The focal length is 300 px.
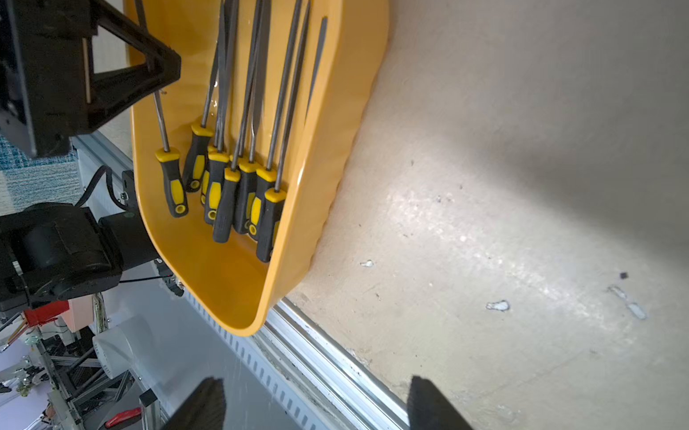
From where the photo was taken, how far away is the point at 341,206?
0.211 m

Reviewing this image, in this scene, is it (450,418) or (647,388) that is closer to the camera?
(450,418)

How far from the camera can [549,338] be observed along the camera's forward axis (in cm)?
16.1

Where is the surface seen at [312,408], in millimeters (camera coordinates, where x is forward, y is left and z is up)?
(287, 33, -180)

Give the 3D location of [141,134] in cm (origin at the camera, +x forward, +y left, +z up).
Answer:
(21.9, 15.7, 5.8)

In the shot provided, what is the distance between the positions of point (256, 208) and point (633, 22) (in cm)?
22.0

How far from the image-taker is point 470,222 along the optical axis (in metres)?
0.167

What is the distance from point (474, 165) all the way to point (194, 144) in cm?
21.8

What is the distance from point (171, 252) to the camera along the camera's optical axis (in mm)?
249

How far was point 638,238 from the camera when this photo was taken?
0.134m

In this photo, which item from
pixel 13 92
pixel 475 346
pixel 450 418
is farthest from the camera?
pixel 475 346

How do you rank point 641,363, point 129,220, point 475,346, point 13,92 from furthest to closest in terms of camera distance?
point 129,220, point 475,346, point 641,363, point 13,92

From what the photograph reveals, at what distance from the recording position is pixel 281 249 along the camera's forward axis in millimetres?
159

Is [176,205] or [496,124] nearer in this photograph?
[496,124]

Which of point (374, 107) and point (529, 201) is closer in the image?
point (529, 201)

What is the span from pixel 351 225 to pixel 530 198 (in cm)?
10.3

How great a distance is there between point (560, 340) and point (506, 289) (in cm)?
3.2

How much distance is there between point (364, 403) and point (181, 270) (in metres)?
0.187

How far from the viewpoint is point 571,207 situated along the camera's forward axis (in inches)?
5.62

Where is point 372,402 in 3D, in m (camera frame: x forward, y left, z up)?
(0.245, -0.022, -0.145)

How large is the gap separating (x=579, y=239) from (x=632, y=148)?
0.125ft

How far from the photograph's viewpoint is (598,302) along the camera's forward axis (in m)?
0.146

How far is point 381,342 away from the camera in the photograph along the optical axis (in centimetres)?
22.4
